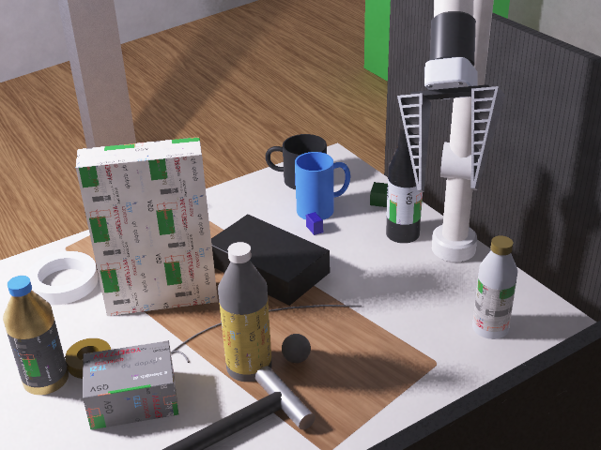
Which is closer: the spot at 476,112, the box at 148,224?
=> spot at 476,112
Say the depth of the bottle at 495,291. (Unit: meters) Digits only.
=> 1.20
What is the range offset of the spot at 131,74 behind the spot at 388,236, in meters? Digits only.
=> 2.44
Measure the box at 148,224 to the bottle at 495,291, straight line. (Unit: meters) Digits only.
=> 0.52
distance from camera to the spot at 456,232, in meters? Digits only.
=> 1.39
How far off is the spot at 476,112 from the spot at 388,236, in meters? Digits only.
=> 0.59
